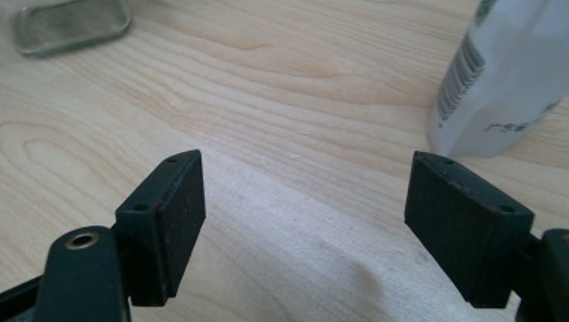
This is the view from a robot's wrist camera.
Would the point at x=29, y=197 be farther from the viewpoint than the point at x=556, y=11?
Yes
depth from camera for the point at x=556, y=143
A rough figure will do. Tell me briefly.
Estimated at 0.16 meters.
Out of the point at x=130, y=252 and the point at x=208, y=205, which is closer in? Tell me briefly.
The point at x=130, y=252, it seems.
